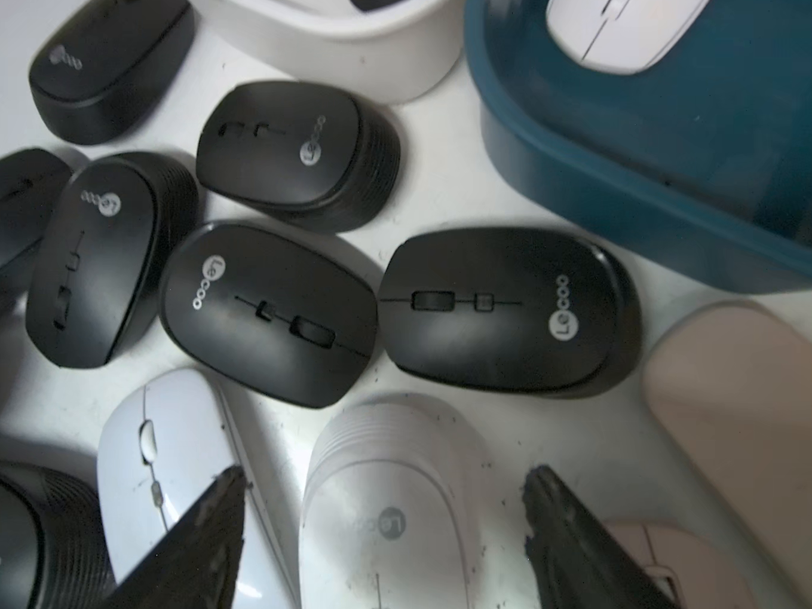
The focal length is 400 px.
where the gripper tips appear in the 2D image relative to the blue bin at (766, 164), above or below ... below
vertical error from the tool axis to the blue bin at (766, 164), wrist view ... 47 millimeters up
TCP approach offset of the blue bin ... 101 millimeters
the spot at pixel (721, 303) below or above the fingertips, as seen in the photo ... above
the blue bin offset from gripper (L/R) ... 153 millimeters right
